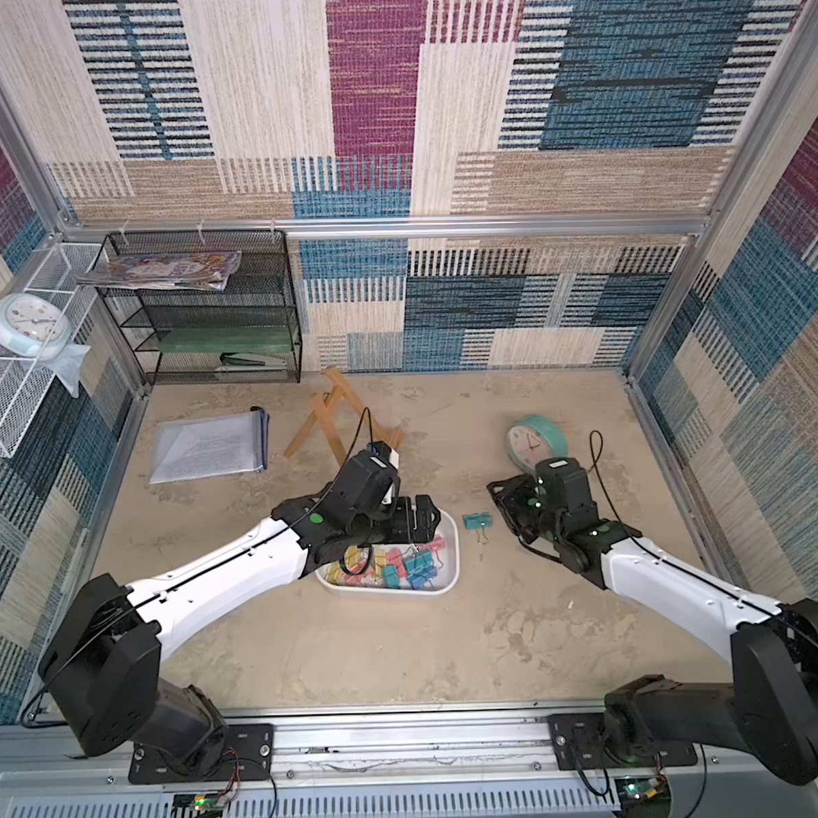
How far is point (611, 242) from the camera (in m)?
1.010
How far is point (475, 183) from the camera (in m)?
0.910
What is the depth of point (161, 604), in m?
0.455
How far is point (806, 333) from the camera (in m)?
0.773
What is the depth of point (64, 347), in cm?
78.5
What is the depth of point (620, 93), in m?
0.802
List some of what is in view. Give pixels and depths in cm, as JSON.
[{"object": "black mesh shelf rack", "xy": [247, 330], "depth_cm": 112.2}, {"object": "black stapler on shelf", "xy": [232, 359], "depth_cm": 112.8}, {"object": "magazine on shelf top", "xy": [147, 270], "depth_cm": 88.4}]
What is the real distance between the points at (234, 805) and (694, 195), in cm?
123.8
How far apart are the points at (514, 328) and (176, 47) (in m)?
0.814
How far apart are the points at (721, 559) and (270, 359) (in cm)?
96.9
